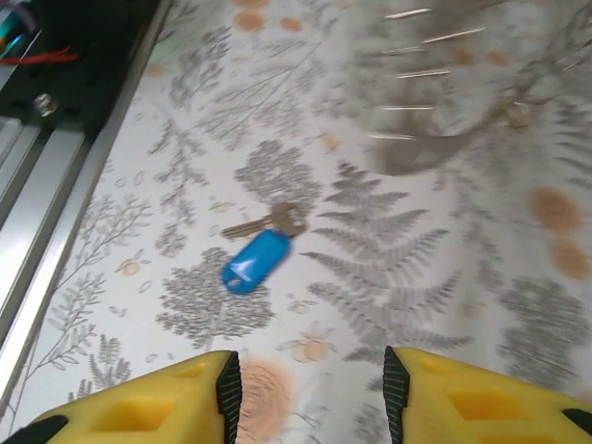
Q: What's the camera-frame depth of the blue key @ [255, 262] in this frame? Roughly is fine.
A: 24 centimeters.
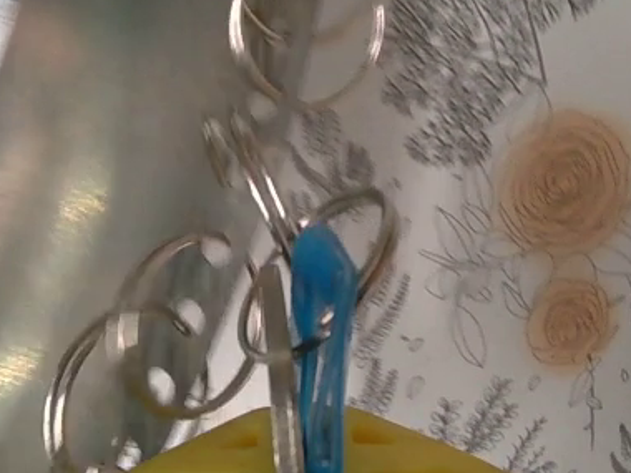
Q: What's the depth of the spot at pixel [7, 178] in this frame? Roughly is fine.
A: 15 centimeters.
